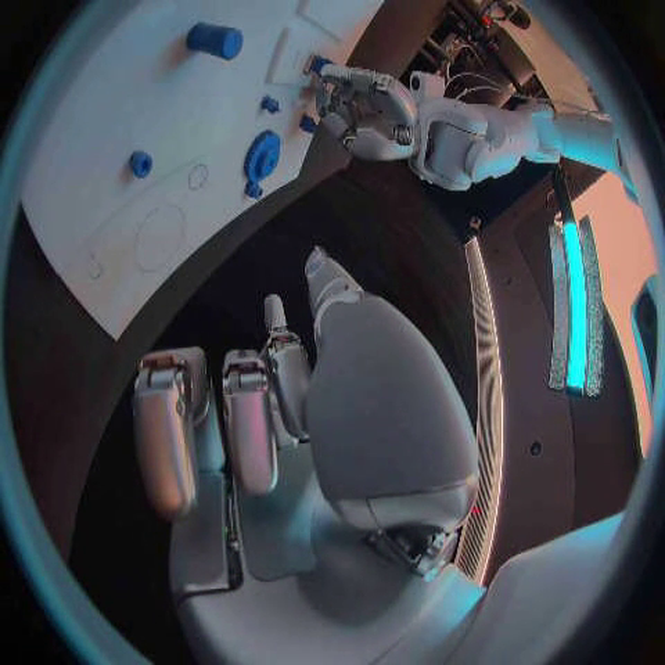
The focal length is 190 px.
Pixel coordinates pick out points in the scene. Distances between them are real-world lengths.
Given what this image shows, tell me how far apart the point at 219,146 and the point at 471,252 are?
2889mm

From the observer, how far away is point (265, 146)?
7.35 inches

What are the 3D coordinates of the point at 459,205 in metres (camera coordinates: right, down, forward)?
(1.860, -1.438, 2.022)

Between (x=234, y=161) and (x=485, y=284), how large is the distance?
2.399m

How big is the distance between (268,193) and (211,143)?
0.189 metres

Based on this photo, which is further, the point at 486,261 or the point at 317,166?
the point at 486,261

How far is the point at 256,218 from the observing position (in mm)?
348

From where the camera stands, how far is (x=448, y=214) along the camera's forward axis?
2150 mm

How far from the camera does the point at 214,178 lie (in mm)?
163

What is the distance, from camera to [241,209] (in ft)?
0.858

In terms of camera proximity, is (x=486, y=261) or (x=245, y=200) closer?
(x=245, y=200)

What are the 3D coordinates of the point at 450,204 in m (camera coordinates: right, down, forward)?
(1.756, -1.465, 2.083)

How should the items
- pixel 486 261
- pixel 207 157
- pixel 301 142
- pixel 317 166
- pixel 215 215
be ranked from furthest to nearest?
pixel 486 261 > pixel 317 166 > pixel 301 142 > pixel 215 215 > pixel 207 157

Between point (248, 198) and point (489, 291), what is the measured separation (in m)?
2.285

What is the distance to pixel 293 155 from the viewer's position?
0.934 ft

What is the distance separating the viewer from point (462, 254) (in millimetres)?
1957

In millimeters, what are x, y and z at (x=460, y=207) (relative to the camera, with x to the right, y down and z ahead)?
(1883, -1424, 2022)

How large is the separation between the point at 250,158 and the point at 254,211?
0.141 meters

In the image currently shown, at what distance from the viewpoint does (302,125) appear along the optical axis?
0.744 feet

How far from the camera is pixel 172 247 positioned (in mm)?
166

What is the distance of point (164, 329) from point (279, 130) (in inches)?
12.07

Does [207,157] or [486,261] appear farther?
[486,261]

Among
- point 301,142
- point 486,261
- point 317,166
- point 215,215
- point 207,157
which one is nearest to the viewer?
point 207,157
